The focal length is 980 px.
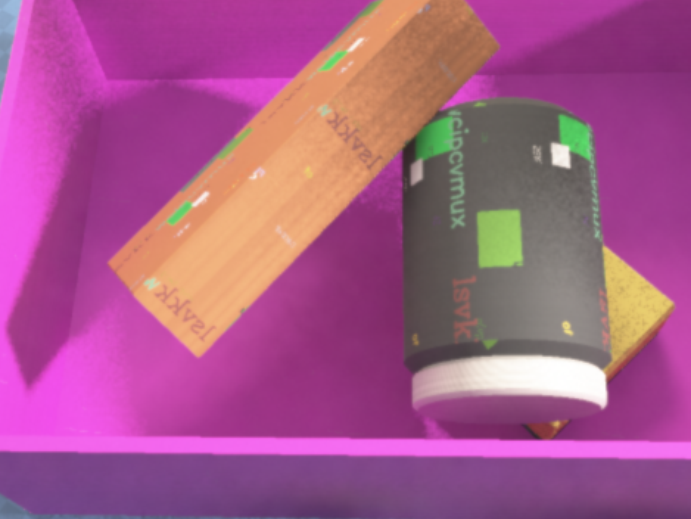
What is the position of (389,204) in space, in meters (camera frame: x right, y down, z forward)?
(0.024, -0.030, 0.537)

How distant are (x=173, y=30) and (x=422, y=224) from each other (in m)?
0.21

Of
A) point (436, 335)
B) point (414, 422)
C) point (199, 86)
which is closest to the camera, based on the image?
point (436, 335)

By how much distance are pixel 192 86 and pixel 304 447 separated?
286 millimetres

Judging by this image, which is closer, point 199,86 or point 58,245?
point 58,245

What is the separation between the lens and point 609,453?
356mm

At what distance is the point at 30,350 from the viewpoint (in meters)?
0.45

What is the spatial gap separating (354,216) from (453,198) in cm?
14.0

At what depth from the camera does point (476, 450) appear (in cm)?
35.8

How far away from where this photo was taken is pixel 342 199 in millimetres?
409

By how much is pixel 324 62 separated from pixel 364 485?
194 mm

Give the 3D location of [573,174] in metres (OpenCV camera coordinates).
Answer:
(0.094, -0.035, 0.405)

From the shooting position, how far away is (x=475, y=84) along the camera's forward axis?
0.57 meters

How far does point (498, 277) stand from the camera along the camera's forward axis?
15.09 inches

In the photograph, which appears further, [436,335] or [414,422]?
[414,422]

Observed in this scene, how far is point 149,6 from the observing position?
0.52m

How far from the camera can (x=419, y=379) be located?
1.316 feet
